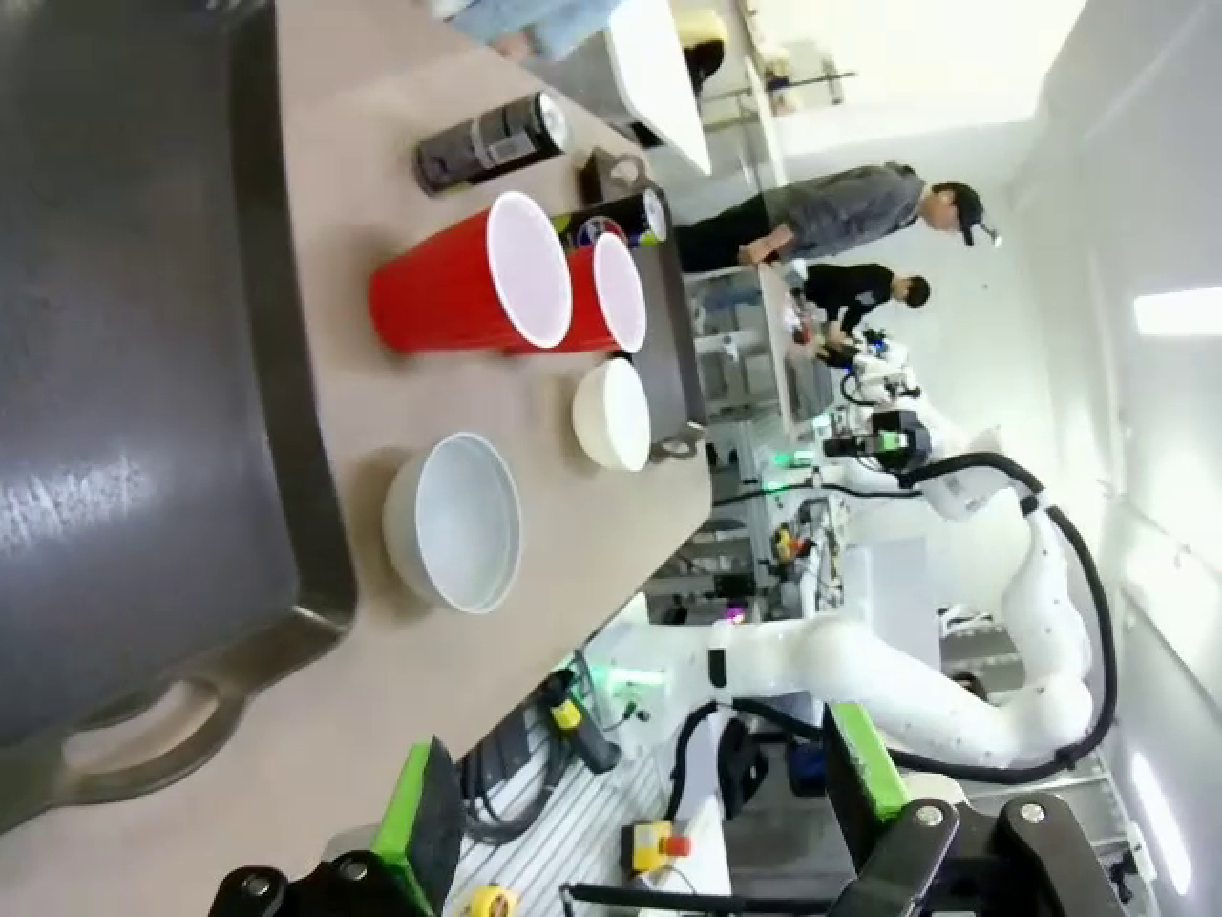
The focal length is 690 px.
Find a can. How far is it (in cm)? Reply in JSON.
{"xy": [524, 132], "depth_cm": 43.4}
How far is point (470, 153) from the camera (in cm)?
45.3
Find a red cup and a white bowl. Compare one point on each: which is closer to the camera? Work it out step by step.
Red cup: pixel (485, 285), depth ≈ 38.0 cm
White bowl: pixel (608, 405), depth ≈ 70.4 cm
Depths: 38.0 < 70.4
Closer to the camera: red cup
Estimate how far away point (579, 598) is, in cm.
68.5
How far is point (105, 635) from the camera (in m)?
0.245
